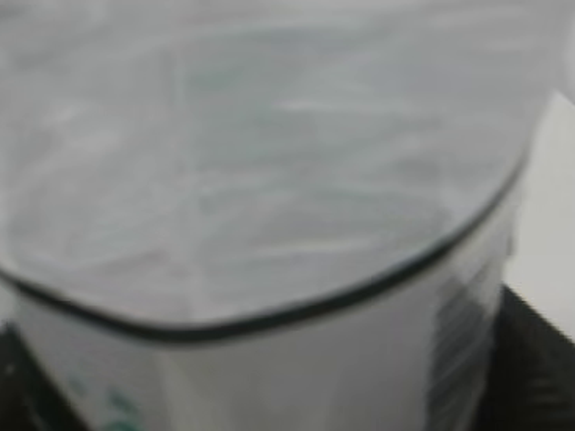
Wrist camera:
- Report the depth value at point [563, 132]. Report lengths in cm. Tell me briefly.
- 41.3 cm.
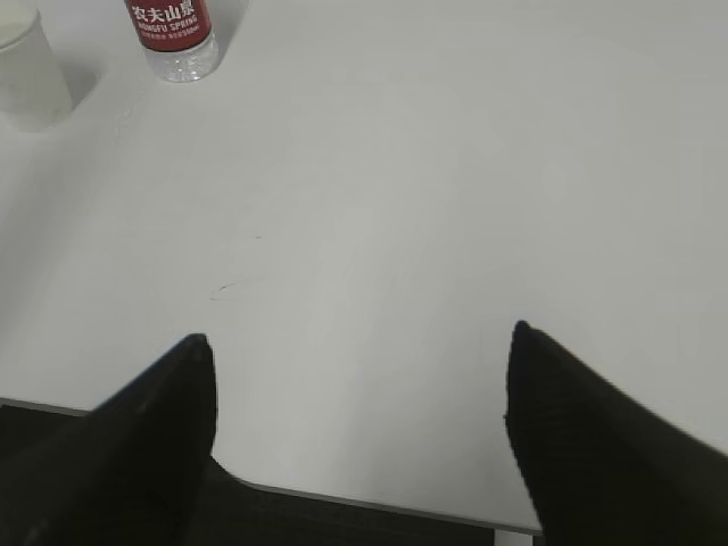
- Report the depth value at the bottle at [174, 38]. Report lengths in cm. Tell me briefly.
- 47.5 cm.
